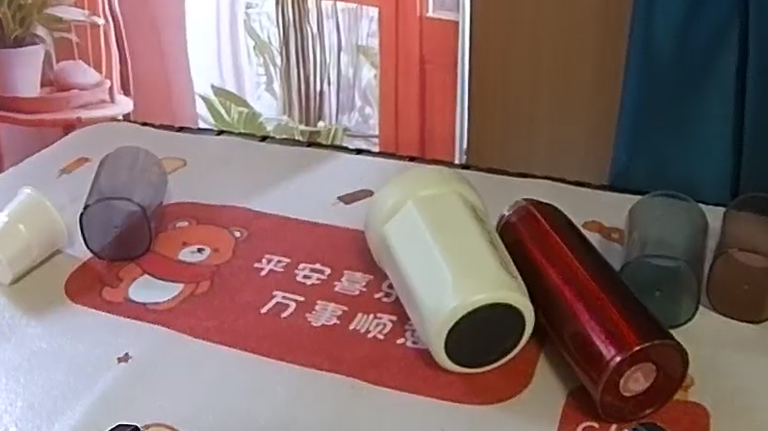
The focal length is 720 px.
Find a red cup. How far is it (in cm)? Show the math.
Location: (595, 310)
Endpoints: (547, 336), (620, 281)
Span in pixels = √((620 - 547)² + (336 - 281)²) = 91 px
Real span ≈ 5.9 cm
Distance = focal length · real span / span in pixels = 720 · 5.9 / 91 = 46.7 cm
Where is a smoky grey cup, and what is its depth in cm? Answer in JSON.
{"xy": [123, 204], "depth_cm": 56.4}
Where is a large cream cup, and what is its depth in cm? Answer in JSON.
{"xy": [450, 262], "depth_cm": 44.6}
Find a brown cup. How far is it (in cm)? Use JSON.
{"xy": [754, 257], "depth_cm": 46.3}
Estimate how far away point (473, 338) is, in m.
0.437
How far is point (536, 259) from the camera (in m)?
0.490
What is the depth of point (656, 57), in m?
0.594
